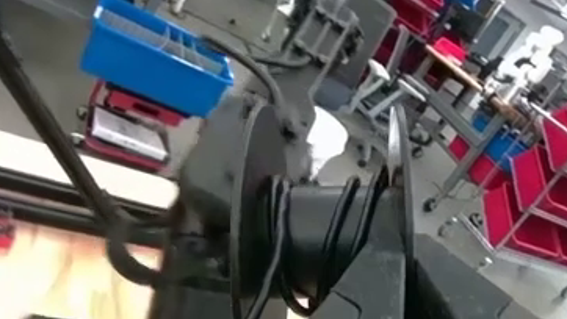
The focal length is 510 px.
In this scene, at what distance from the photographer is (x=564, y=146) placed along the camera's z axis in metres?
2.910

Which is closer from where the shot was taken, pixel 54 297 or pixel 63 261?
pixel 54 297

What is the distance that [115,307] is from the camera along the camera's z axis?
2.055 feet

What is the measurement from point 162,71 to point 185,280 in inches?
72.90

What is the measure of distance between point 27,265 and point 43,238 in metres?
0.051

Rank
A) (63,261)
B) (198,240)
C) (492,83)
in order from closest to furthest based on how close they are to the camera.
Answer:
(198,240) < (63,261) < (492,83)

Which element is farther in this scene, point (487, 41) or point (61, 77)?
point (487, 41)

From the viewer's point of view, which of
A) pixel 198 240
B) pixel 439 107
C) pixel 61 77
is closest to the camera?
pixel 198 240

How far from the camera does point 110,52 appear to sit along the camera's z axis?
6.584 feet

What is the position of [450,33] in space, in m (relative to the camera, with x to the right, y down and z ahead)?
(1.585, -1.200, 4.645)

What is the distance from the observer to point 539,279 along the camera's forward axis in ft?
11.784

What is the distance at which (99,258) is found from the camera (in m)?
0.679

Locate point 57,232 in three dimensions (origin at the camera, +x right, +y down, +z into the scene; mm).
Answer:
(-282, 92, 686)

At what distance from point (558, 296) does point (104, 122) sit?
327.7 centimetres

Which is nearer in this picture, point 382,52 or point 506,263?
point 506,263

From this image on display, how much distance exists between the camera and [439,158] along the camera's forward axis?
444.1 centimetres

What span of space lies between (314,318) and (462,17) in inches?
200.09

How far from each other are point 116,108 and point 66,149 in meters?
1.656

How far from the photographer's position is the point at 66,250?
2.190ft

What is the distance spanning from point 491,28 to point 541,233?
2451 millimetres

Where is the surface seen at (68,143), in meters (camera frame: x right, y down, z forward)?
(-0.252, -0.019, 0.644)

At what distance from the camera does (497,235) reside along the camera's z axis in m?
3.160

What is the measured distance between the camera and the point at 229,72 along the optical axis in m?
2.238
